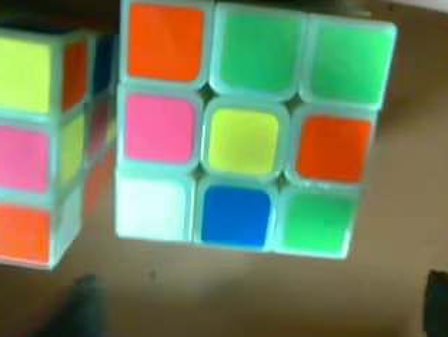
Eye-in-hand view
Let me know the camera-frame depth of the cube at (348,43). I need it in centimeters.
Around 9.6cm.

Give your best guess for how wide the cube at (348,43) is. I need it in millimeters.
Just about 18mm.

